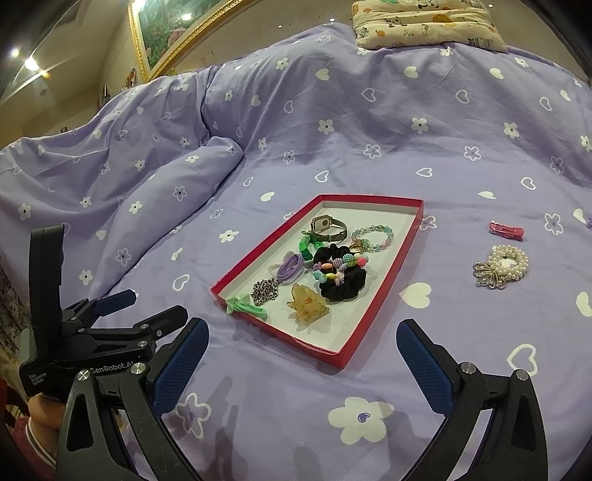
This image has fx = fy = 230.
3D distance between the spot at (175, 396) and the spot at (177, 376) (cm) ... 0.9
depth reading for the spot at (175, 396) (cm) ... 6.8
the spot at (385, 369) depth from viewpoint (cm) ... 16.5
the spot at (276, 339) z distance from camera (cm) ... 23.4
